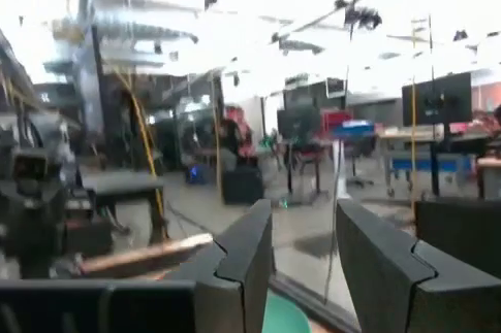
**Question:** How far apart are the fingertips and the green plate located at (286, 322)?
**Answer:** 42.3 cm

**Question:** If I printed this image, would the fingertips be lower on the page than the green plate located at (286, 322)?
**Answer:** no

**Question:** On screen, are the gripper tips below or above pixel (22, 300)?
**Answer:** above

